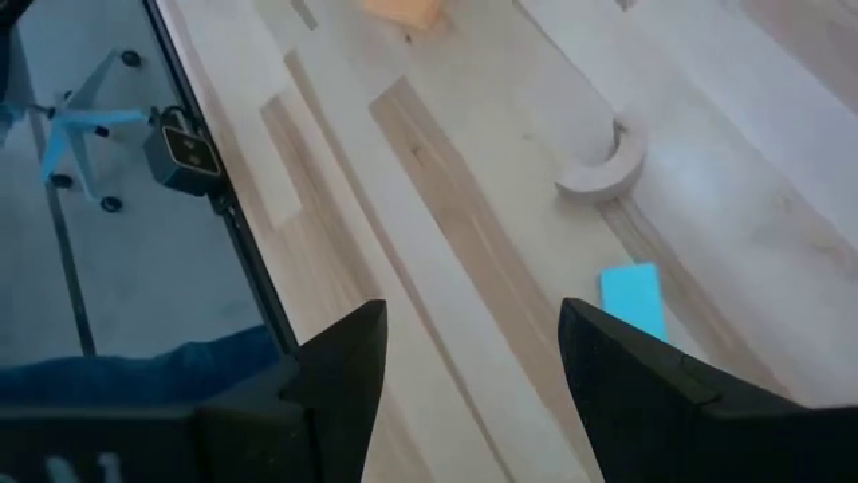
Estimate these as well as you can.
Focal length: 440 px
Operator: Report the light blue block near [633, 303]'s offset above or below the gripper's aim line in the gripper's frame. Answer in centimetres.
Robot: 5.8 down
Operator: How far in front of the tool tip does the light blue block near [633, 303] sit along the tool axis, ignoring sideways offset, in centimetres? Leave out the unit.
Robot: 11.5
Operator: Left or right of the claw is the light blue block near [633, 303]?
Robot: right
